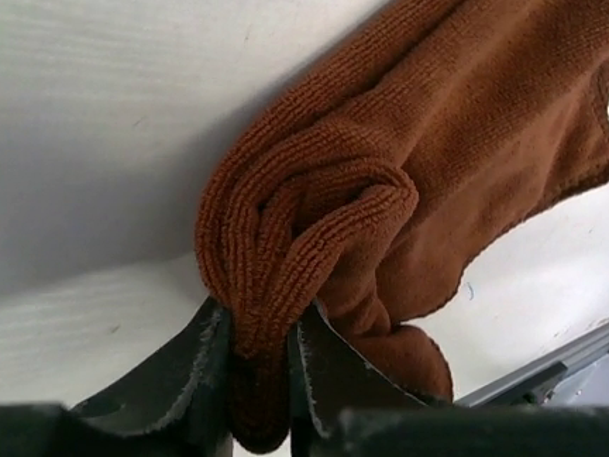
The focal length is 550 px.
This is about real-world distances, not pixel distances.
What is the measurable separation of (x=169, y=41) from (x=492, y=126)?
0.334 feet

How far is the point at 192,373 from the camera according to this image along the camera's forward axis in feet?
0.285

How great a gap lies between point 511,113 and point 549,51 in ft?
0.069

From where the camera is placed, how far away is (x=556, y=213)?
0.329m

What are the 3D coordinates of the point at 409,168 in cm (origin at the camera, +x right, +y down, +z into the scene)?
(3.2, -1.8, 16.7)

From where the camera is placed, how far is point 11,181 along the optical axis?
0.116 m

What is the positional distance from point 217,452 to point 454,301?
24.6cm

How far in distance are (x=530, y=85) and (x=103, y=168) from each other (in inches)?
4.96

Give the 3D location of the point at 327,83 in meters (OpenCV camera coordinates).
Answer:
(0.006, -0.038, 0.144)

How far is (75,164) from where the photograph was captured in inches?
4.83

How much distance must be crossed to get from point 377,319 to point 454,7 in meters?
0.110

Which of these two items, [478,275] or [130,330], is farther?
[478,275]

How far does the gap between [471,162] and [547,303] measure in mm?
316

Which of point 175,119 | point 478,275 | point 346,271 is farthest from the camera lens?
point 478,275

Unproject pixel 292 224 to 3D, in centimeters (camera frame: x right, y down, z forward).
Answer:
(-0.3, -0.1, 13.9)

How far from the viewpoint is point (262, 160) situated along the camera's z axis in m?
0.138

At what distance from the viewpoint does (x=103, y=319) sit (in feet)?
0.518

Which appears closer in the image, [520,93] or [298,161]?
[298,161]

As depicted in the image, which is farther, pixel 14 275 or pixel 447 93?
pixel 447 93

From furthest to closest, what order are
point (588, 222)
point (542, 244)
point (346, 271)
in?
point (588, 222)
point (542, 244)
point (346, 271)

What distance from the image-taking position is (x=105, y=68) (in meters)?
0.113

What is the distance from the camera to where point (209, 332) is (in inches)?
4.16

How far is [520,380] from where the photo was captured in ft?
1.733
